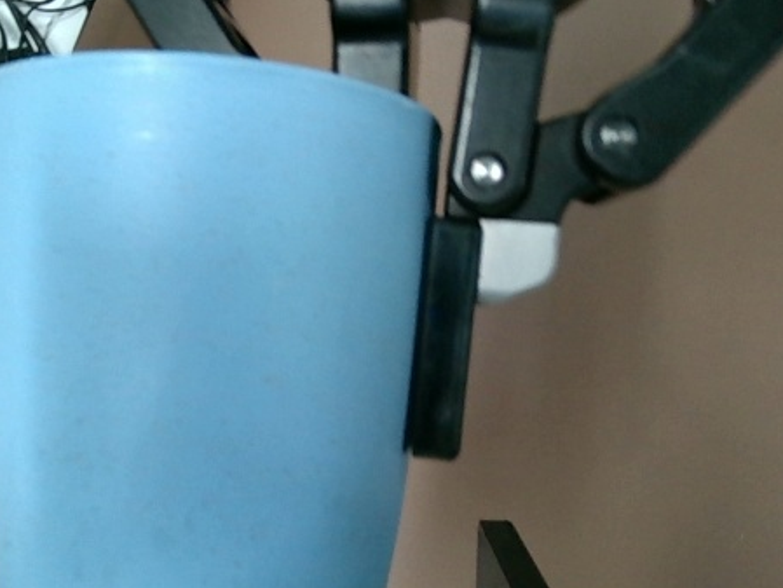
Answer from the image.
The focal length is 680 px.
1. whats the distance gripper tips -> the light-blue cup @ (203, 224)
About 10.3cm.
